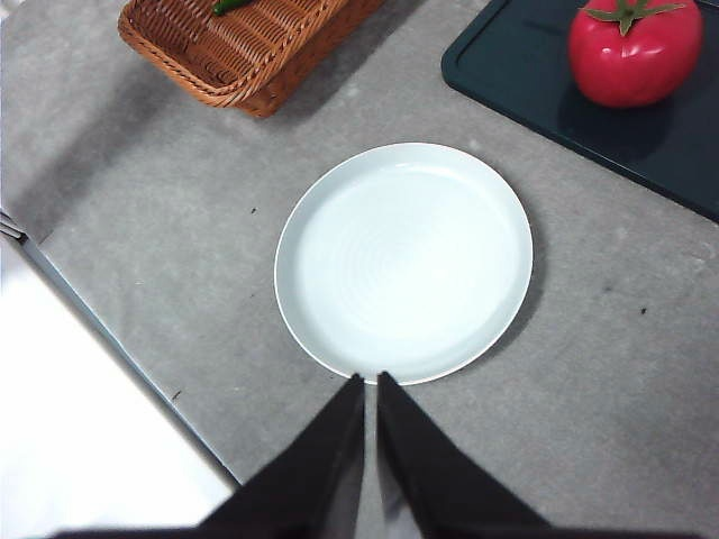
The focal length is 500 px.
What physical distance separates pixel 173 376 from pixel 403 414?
33.2 cm

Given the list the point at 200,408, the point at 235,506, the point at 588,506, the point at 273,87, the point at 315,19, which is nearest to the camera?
the point at 235,506

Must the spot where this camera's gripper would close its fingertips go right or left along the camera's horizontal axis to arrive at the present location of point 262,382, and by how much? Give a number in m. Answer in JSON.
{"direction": "left", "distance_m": 0.078}

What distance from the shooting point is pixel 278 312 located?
1.260ft

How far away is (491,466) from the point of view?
0.309 m

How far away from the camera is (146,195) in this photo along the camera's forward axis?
461 mm

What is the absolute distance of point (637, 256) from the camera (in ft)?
1.091

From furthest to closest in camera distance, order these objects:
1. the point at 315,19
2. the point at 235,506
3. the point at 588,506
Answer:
1. the point at 315,19
2. the point at 588,506
3. the point at 235,506

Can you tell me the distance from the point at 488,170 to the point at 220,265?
0.730 ft

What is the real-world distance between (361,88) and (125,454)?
1.138ft

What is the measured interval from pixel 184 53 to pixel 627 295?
0.451 meters

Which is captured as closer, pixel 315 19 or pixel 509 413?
pixel 509 413

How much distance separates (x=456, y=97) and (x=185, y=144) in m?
0.249

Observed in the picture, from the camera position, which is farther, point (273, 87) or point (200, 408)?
point (273, 87)

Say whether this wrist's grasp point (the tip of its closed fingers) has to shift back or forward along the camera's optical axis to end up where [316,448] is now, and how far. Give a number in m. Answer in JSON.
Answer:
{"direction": "back", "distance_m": 0.037}

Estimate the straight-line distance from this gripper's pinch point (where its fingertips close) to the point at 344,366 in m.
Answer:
0.225

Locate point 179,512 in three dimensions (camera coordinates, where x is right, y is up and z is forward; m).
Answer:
(-0.128, -0.166, 0.345)

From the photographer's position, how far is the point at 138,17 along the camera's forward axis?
47.2 centimetres

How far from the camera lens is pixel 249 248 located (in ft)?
1.350

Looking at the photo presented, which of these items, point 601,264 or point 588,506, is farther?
point 601,264

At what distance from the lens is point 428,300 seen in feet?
1.164

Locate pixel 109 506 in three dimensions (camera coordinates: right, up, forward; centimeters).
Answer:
(-18.2, -16.9, 35.8)

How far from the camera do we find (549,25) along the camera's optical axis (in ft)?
1.356

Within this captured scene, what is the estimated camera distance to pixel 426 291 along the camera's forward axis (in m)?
0.357

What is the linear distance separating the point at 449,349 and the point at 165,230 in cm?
26.7

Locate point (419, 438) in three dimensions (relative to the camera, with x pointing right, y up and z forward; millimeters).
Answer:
(9, -30, 88)

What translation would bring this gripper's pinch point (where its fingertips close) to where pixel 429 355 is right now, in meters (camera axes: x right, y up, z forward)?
(0.040, -0.029, 0.216)
